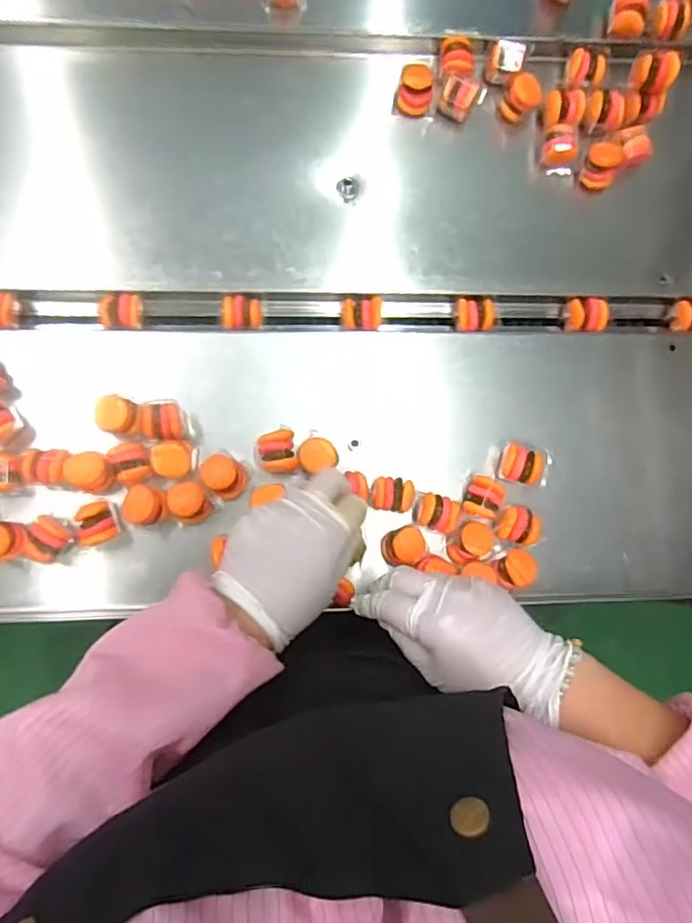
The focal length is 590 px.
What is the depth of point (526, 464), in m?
0.474
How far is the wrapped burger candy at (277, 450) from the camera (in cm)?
47.5
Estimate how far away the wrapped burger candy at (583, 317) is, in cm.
53.3
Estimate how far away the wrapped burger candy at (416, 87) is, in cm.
52.3
